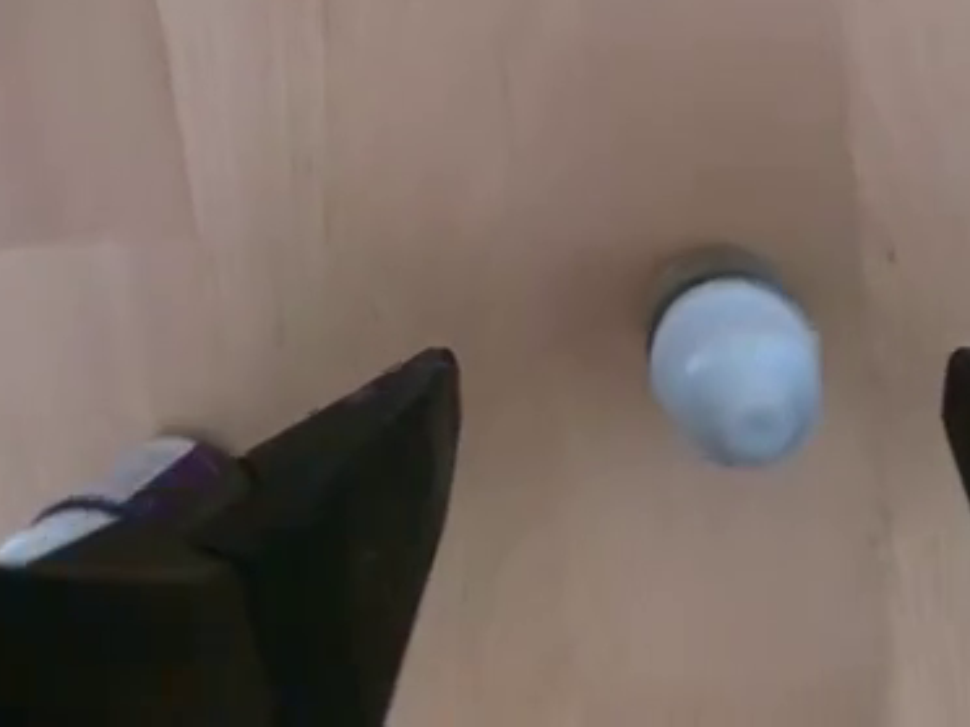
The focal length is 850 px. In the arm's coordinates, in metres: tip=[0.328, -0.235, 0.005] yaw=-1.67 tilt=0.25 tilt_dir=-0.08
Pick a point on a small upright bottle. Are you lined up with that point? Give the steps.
Small upright bottle: at (734, 363)
Spot straight below the gripper: (691, 402)
Error right in the image ≈ 0.002 m
Error up in the image ≈ 0.011 m
Image right, in the arm's axes = (cos(yaw), sin(yaw)) = (cos(-1.67), sin(-1.67)) = (-0.099, -0.995)
Image up, in the arm's axes = (-sin(yaw), cos(yaw)) = (0.995, -0.099)
Move = error right · image right + error up · image up = 0.002 · (-0.099, -0.995) + 0.011 · (0.995, -0.099) = (0.011, -0.003) m
Goal = tip + move = (0.328, -0.235) + (0.011, -0.003) = (0.339, -0.238) m
Length of the move = √(0.011² + (-0.003)²) = 0.011 m
Lined up (within 0.02 m)? 0.011 < 0.02, so yes
